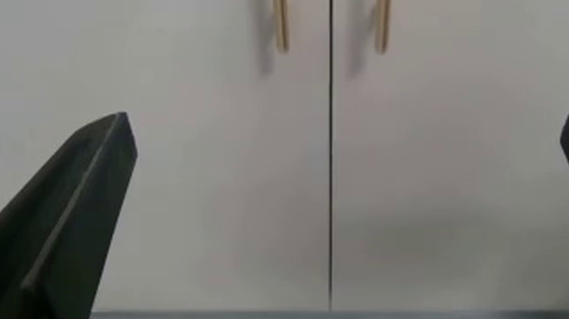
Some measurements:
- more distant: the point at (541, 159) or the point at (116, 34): point at (541, 159)
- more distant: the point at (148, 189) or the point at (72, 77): point at (148, 189)
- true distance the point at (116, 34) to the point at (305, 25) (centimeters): 15.1
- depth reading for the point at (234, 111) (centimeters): 52.3
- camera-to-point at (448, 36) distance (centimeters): 46.4
